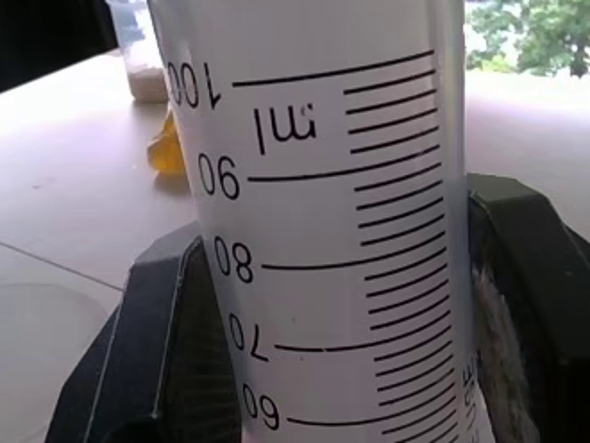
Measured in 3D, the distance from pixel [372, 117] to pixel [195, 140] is 0.020 m.
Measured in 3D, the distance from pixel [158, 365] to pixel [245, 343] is 0.021 m.
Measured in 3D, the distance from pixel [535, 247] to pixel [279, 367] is 0.033 m.
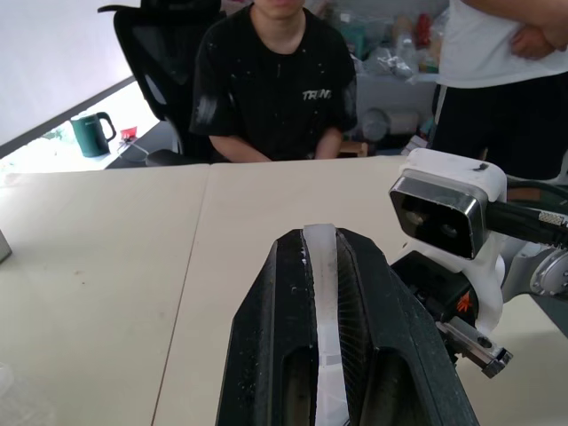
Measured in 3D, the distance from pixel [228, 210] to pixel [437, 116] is 0.850 m.
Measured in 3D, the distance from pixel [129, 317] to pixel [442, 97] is 1.053 m.
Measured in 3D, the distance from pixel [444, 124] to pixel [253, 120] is 0.588 m.
